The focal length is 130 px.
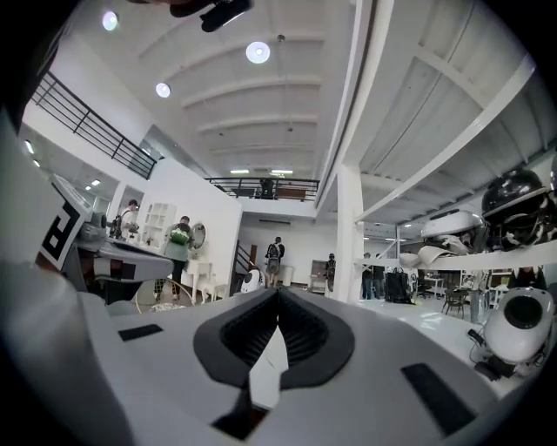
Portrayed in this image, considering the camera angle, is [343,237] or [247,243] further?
[247,243]

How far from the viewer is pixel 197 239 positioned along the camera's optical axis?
96.08 inches

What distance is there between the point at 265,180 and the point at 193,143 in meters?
4.279

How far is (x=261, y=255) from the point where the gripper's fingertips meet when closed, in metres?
4.842

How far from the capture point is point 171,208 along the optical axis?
2691mm

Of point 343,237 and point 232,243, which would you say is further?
point 232,243

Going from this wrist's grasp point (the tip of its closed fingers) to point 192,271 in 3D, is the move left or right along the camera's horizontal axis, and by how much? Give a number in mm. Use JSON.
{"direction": "left", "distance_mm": 1565}

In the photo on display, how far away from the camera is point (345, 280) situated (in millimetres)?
1204

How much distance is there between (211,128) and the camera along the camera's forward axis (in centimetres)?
471.7

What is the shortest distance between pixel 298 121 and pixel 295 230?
4224 millimetres

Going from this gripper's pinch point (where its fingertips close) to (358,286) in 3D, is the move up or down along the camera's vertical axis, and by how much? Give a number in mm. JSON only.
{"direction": "down", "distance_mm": 595}

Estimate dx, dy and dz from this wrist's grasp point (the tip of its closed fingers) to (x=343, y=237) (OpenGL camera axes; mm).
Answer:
(698, -98, -1218)

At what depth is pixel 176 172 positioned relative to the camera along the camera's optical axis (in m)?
3.116

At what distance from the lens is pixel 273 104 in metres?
3.760

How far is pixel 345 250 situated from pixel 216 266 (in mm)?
2320

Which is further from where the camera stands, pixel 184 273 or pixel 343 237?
pixel 184 273

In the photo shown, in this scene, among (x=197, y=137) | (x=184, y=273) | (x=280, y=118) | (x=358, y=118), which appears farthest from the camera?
(x=197, y=137)

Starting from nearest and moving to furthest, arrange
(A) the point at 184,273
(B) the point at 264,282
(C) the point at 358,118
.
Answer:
(C) the point at 358,118 → (B) the point at 264,282 → (A) the point at 184,273

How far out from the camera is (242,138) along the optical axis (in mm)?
5340

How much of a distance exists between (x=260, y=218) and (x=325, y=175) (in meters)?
3.293

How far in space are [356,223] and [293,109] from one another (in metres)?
4.873

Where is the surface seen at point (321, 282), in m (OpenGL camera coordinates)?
(1.548, -2.161, -4.423)

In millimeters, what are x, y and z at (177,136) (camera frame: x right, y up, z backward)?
(-4427, 3816, -4265)

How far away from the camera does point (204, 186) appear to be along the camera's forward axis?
2.867m

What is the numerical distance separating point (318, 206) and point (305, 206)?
45.7 cm

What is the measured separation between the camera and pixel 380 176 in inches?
74.64

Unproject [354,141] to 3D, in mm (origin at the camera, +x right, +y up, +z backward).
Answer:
(800, 867, -1146)
